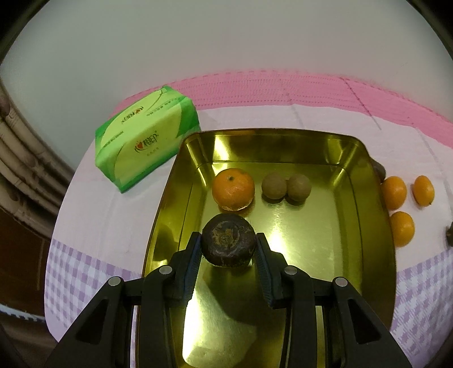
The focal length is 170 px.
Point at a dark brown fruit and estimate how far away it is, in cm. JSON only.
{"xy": [228, 239], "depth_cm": 10.1}
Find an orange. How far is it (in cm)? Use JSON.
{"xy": [233, 185], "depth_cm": 14.1}
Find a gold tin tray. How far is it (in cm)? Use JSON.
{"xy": [337, 234], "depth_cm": 13.0}
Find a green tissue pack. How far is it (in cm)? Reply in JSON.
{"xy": [148, 132], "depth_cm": 16.8}
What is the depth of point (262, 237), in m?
0.104
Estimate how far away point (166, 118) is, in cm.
17.0
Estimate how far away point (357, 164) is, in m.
0.136
